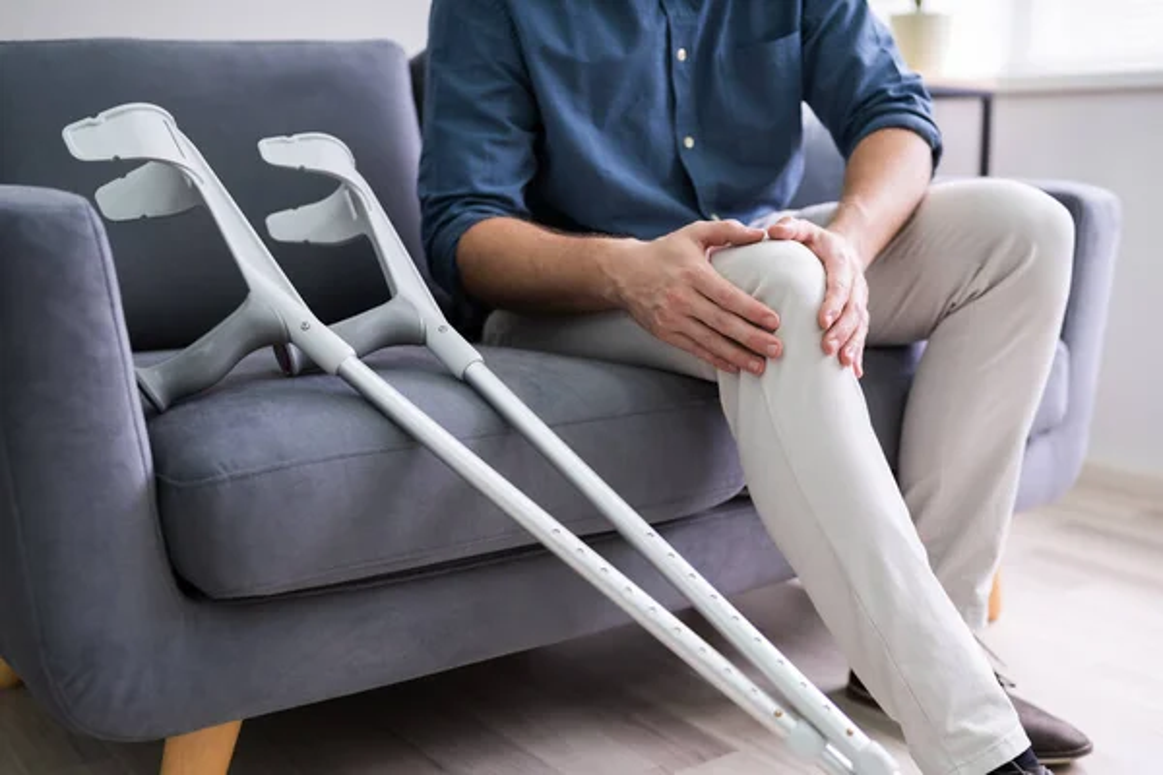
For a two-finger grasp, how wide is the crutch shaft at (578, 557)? 0.02 m
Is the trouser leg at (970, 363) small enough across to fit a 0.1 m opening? no
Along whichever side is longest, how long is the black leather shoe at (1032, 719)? 0.27 m
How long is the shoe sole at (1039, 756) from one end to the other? 0.27 m
